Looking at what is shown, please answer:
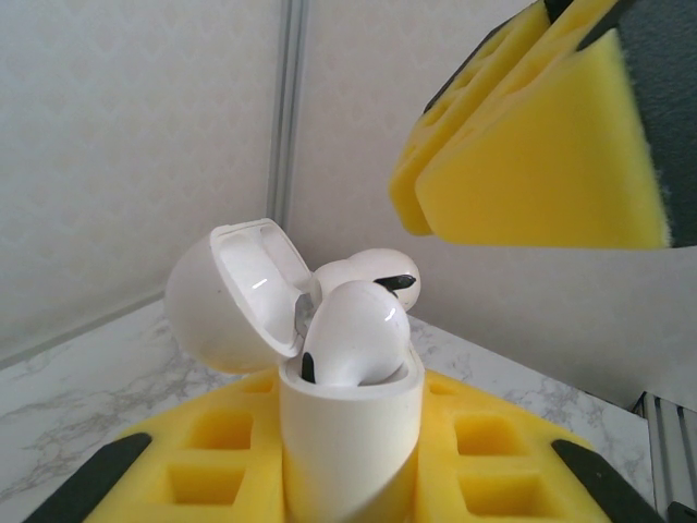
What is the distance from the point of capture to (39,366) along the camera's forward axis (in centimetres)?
51.5

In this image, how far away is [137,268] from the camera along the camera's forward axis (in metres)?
0.669

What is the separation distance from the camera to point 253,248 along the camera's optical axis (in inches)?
2.69

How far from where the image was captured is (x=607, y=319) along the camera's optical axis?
0.651 m

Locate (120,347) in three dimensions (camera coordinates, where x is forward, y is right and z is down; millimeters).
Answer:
(567, -304, 116)

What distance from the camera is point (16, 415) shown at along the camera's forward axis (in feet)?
1.477

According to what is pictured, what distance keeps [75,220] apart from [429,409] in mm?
613

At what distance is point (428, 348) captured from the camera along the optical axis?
67.4 centimetres

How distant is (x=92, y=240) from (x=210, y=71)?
306mm

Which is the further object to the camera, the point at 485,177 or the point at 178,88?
the point at 178,88

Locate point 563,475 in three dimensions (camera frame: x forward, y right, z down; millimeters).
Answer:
(52, 27, 27)

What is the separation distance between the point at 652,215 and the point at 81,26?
593mm

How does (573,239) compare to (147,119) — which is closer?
(573,239)

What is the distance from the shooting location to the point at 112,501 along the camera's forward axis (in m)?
0.048

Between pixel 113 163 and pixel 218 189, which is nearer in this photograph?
pixel 113 163

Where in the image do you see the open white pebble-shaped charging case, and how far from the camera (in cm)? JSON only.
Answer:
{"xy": [349, 440], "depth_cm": 5.3}

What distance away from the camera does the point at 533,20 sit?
4.03 inches
